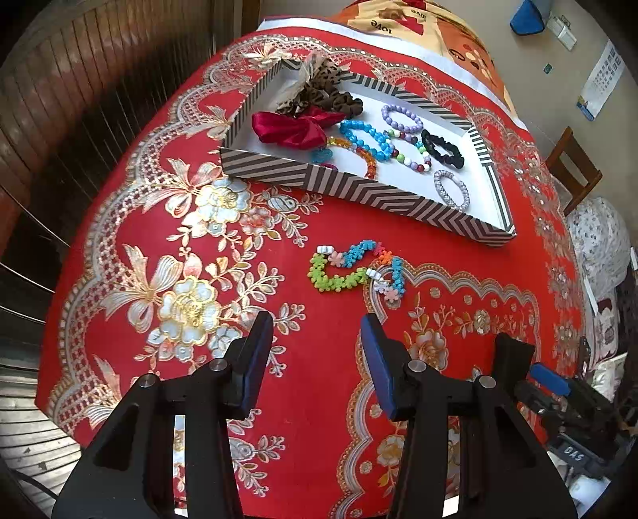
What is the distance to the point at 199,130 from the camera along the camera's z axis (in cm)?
23.3

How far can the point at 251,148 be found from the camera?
22.9 centimetres

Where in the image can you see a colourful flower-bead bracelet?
(355, 270)

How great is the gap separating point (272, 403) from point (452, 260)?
0.215 metres

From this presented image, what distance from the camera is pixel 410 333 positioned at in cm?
19.2

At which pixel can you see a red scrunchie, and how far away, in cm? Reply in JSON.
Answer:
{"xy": [291, 129], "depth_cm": 21.4}

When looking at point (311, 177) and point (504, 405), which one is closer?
point (504, 405)

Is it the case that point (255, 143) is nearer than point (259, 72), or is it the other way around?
point (255, 143)

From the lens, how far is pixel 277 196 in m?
0.216

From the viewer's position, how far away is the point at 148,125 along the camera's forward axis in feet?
0.747

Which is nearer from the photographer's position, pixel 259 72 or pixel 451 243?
pixel 451 243

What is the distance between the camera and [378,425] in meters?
0.159

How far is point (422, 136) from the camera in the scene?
28.6cm

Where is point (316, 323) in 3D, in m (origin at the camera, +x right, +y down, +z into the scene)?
(0.000, 0.046, 0.182)

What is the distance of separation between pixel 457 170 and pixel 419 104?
0.124 metres

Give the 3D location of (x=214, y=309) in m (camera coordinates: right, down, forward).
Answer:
(-0.076, 0.035, 0.171)

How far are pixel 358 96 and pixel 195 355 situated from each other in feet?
1.264

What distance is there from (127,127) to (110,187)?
0.231 m

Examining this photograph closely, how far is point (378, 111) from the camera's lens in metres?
0.301

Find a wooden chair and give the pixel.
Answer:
(574,167)

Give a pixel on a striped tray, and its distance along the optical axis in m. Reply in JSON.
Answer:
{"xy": [359, 188], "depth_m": 0.203}
